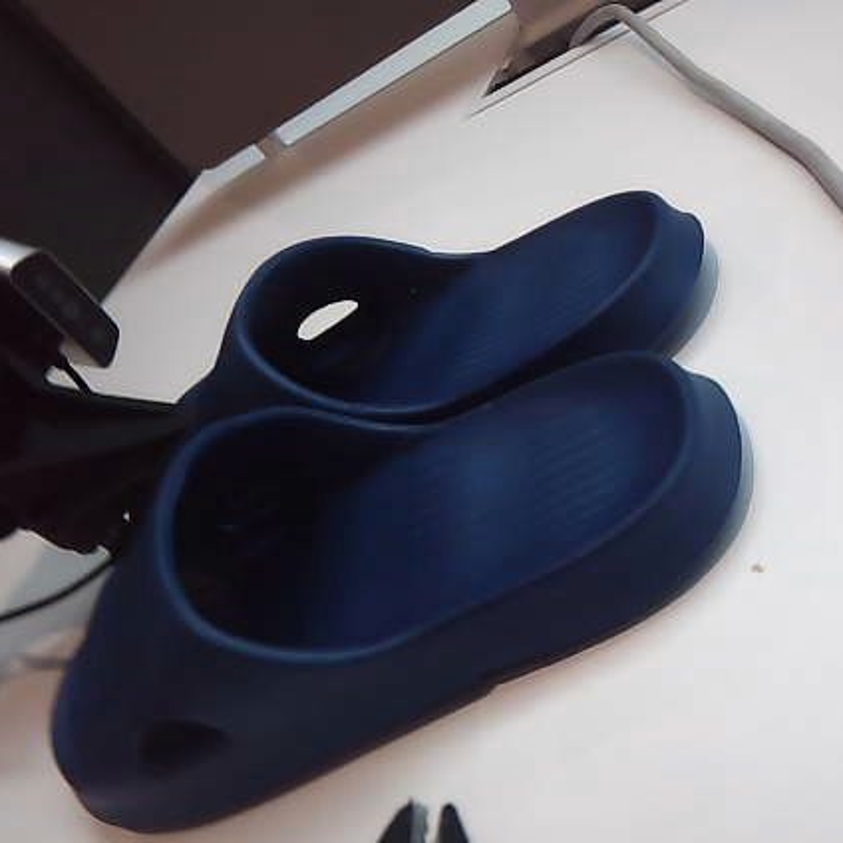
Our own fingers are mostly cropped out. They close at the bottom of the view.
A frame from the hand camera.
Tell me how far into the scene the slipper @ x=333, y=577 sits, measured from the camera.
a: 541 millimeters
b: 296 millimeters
b
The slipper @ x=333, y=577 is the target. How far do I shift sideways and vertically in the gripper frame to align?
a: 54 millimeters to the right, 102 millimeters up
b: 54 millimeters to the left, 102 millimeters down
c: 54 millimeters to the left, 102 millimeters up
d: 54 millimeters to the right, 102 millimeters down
b
